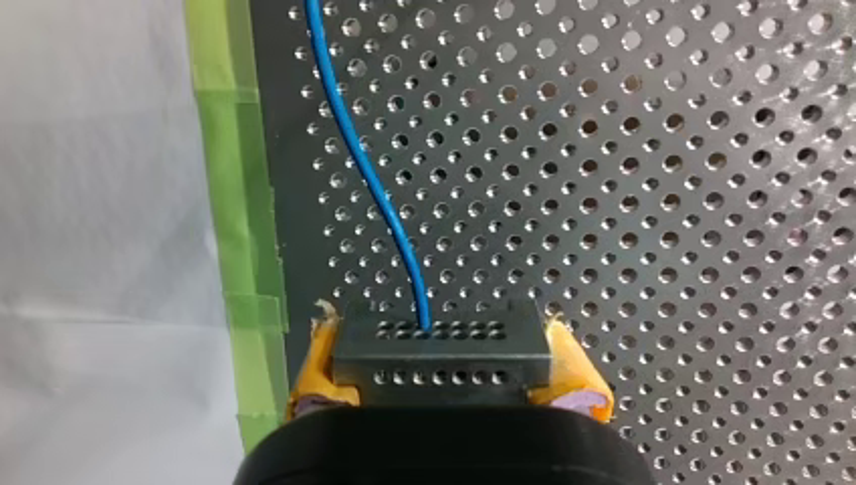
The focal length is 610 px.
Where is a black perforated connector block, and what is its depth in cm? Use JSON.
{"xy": [471, 362], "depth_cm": 11.9}
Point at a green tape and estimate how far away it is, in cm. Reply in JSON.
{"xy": [265, 380], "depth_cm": 41.4}
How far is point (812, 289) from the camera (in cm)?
31.6
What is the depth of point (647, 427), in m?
0.360
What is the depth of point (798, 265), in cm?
31.0
